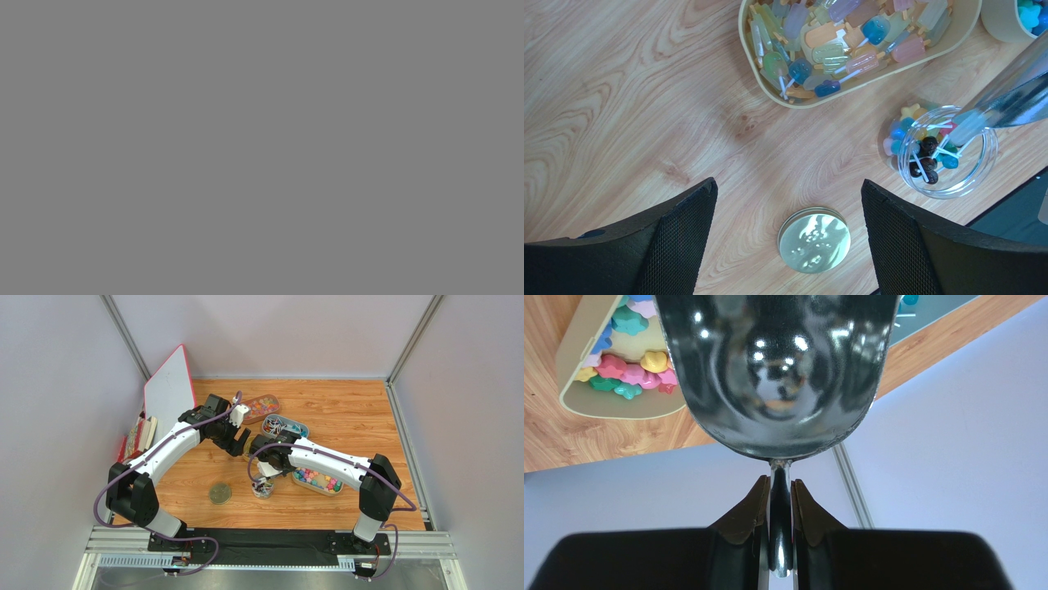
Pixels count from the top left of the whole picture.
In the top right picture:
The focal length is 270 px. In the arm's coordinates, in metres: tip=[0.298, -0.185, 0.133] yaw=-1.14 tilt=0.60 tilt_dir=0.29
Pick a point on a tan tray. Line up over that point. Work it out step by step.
Tan tray: pixel (743, 36)
Going straight down, the gripper lands at: (778, 134)
Offset right in the image ≈ -0.030 m
Offset up in the image ≈ 0.089 m
Image right, in the arm's axes = (cos(yaw), sin(yaw)) = (cos(-1.14), sin(-1.14)) = (0.418, -0.909)
Image up, in the arm's axes = (-sin(yaw), cos(yaw)) = (0.909, 0.418)
Move = offset right × image right + offset up × image up = -0.030 × (0.418, -0.909) + 0.089 × (0.909, 0.418) = (0.068, 0.064) m
Target = tip + move = (0.298, -0.185) + (0.068, 0.064) = (0.366, -0.121) m
Length of the move = √(0.068² + 0.064²) = 0.093 m
Already lined up (within 0.02 m)? 0.093 ≥ 0.02, so no
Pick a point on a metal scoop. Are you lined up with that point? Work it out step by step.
Metal scoop: pixel (1010, 92)
Going straight down, the gripper lands at: (778, 134)
Offset right in the image ≈ 0.130 m
Offset up in the image ≈ 0.050 m
Image right, in the arm's axes = (cos(yaw), sin(yaw)) = (cos(-1.14), sin(-1.14)) = (0.418, -0.909)
Image up, in the arm's axes = (-sin(yaw), cos(yaw)) = (0.909, 0.418)
Move = offset right × image right + offset up × image up = 0.130 × (0.418, -0.909) + 0.050 × (0.909, 0.418) = (0.100, -0.097) m
Target = tip + move = (0.298, -0.185) + (0.100, -0.097) = (0.398, -0.282) m
Length of the move = √(0.100² + (-0.097)²) = 0.139 m
Lined up (within 0.02 m)? 0.139 ≥ 0.02, so no
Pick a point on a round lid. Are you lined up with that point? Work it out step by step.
Round lid: pixel (812, 239)
Going straight down, the gripper lands at: (778, 134)
Offset right in the image ≈ 0.039 m
Offset up in the image ≈ -0.121 m
Image right, in the arm's axes = (cos(yaw), sin(yaw)) = (cos(-1.14), sin(-1.14)) = (0.418, -0.909)
Image up, in the arm's axes = (-sin(yaw), cos(yaw)) = (0.909, 0.418)
Move = offset right × image right + offset up × image up = 0.039 × (0.418, -0.909) + (-0.121) × (0.909, 0.418) = (-0.094, -0.086) m
Target = tip + move = (0.298, -0.185) + (-0.094, -0.086) = (0.204, -0.271) m
Length of the move = √((-0.094)² + (-0.086)²) = 0.127 m
Lined up (within 0.02 m)? 0.127 ≥ 0.02, so no
